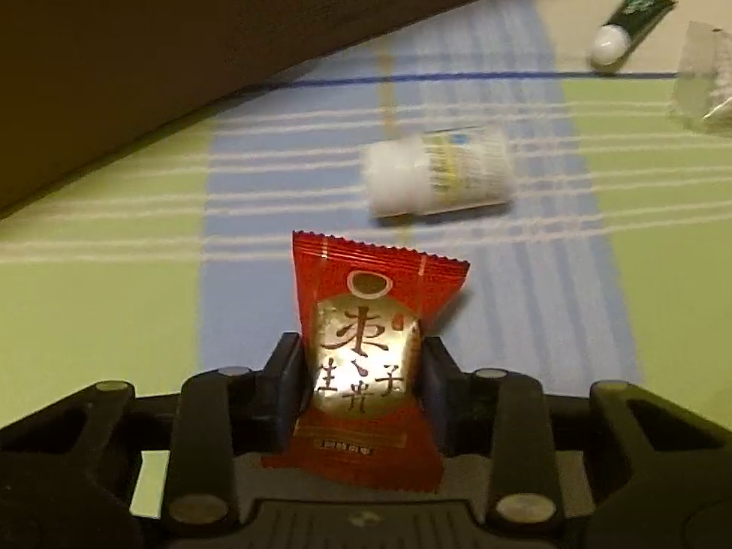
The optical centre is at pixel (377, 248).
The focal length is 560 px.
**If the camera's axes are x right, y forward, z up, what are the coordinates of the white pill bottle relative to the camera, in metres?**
0.026, 0.174, 0.013

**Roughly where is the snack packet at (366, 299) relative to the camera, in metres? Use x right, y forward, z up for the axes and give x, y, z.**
0.001, 0.143, -0.023

